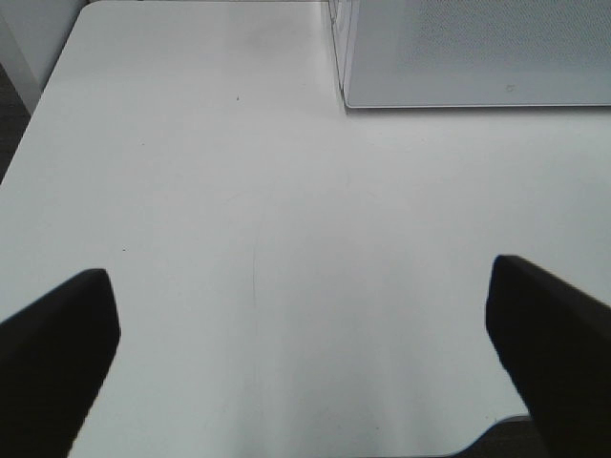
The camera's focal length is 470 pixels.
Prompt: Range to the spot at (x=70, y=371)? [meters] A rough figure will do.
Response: Estimated at 0.10 m.

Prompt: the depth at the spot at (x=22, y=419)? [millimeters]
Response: That's 83 mm.

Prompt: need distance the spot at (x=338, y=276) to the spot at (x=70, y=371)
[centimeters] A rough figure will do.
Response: Around 33 cm, point to point.

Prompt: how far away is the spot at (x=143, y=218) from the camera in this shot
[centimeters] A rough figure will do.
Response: Close to 45 cm.

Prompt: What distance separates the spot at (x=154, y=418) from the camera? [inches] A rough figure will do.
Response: It's about 13 in away.

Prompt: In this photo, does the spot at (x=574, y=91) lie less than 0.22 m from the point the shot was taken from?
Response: no

